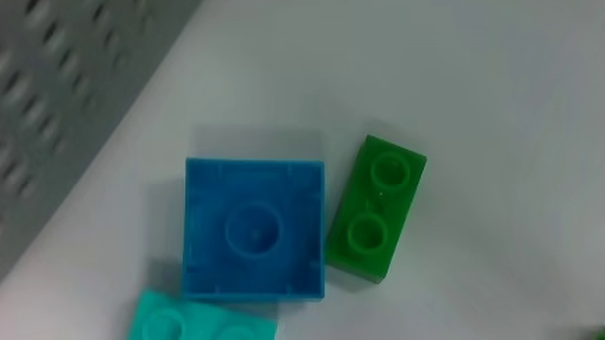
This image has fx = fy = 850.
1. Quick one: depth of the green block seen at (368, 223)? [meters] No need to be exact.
0.19
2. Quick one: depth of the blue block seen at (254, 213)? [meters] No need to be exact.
0.19
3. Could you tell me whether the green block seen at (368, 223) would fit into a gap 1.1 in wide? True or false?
True.
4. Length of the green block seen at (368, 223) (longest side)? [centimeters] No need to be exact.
3
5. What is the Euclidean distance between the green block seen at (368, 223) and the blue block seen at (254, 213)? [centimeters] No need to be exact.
3
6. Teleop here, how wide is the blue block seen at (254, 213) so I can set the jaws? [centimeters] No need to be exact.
3
